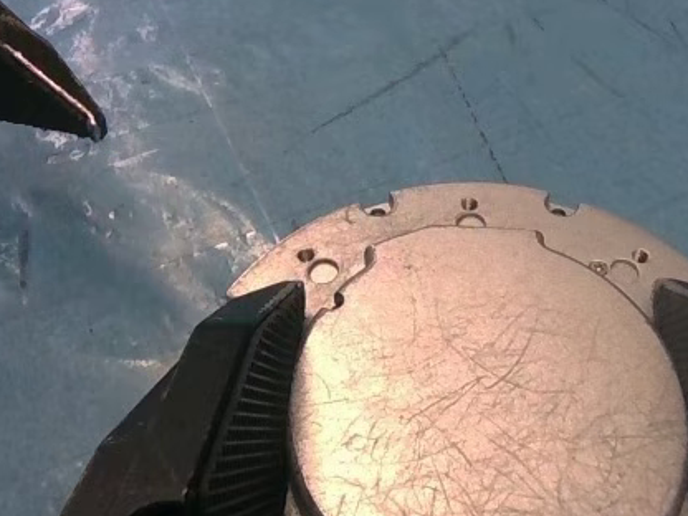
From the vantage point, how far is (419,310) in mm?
99

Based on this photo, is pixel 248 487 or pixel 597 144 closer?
pixel 248 487

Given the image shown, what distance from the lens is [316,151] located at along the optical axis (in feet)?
0.564

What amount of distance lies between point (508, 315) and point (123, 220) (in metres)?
0.102

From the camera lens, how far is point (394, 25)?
0.200 meters

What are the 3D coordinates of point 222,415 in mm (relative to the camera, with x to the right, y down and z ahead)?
(-13, 17, 73)

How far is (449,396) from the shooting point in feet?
0.292

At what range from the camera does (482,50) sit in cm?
19.2

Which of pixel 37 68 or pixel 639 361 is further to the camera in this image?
pixel 37 68

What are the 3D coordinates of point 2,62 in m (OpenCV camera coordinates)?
(-0.062, -0.036, 0.124)

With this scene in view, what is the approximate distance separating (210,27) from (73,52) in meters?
0.040

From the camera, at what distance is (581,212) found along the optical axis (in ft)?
0.389

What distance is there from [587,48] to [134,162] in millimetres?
135

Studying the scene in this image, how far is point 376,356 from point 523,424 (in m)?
0.022

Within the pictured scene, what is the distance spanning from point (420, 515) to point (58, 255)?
11.2cm

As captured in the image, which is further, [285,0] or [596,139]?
[285,0]

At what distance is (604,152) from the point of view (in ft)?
0.553

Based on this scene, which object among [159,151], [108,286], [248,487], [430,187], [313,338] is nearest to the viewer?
[248,487]

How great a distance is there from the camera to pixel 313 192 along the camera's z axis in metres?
0.164

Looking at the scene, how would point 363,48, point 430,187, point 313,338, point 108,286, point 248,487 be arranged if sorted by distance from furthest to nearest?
point 363,48 > point 108,286 > point 430,187 > point 313,338 > point 248,487

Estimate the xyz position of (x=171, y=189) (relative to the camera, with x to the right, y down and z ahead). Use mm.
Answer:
(-42, -17, 166)

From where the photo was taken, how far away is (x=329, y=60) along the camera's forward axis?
192mm

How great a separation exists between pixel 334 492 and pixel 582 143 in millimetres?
125
